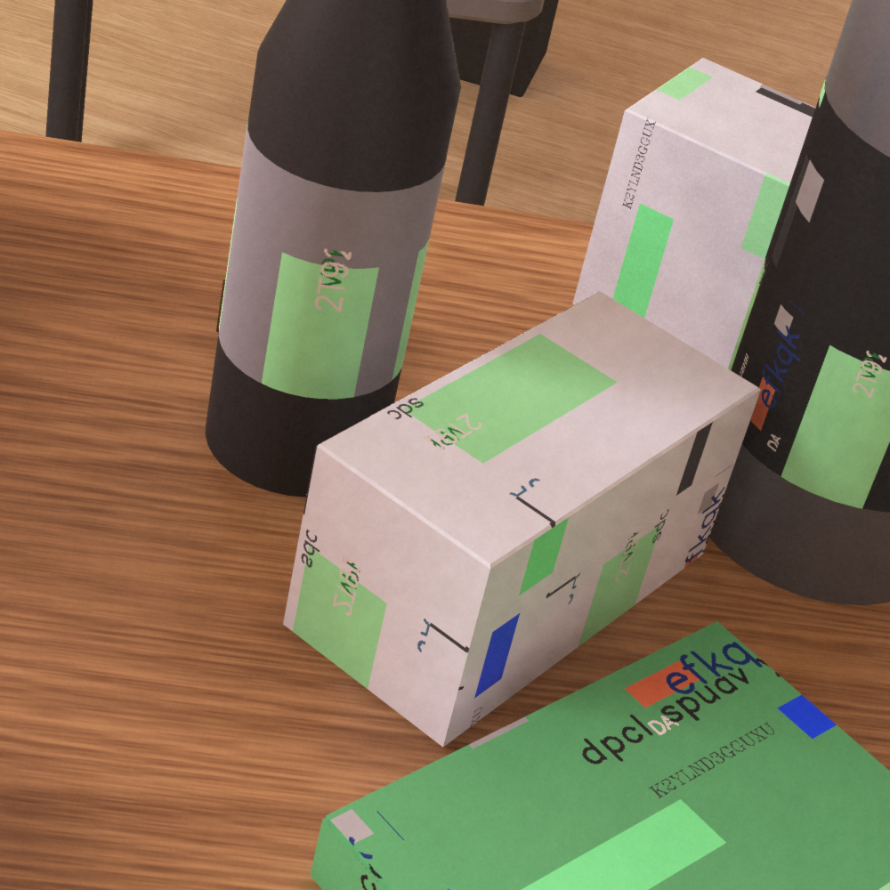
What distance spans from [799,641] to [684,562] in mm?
44

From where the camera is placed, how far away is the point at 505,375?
58.3 centimetres

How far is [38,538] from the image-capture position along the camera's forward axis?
59.3cm

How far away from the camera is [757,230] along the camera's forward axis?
2.269 ft

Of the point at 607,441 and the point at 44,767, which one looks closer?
the point at 44,767

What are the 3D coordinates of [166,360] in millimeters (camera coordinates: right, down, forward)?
(-96, -29, 675)

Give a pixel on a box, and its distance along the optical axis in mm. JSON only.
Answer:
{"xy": [513, 510], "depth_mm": 534}

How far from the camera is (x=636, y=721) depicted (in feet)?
1.790

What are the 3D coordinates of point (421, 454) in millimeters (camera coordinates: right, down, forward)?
(-7, 3, 546)

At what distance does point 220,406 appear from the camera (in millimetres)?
628

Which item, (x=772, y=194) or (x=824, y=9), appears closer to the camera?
(x=772, y=194)

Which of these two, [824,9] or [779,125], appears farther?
[824,9]

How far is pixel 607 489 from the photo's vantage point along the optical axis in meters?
0.550

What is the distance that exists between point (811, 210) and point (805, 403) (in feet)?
0.199

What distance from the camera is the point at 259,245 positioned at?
1.914 ft

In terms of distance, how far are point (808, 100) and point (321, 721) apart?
7.508 feet

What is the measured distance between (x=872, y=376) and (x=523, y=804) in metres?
0.173

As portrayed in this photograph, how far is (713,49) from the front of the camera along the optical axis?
2.782m
